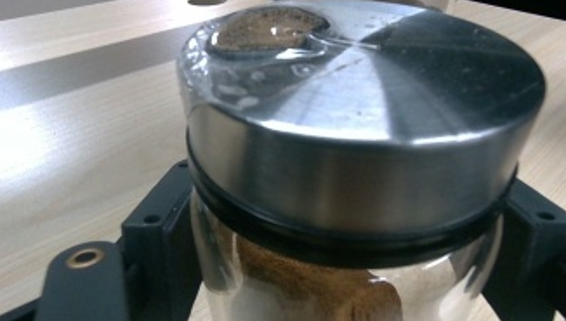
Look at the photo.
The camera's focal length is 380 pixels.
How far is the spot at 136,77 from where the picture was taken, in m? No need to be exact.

Roughly 0.44 m from the viewpoint.

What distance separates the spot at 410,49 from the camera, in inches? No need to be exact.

Around 3 in.

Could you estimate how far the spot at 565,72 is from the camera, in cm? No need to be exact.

Close to 43 cm.

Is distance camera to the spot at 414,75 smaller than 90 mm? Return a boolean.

True

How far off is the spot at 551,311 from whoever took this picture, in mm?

It's about 77 mm away.

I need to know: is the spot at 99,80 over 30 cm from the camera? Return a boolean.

True

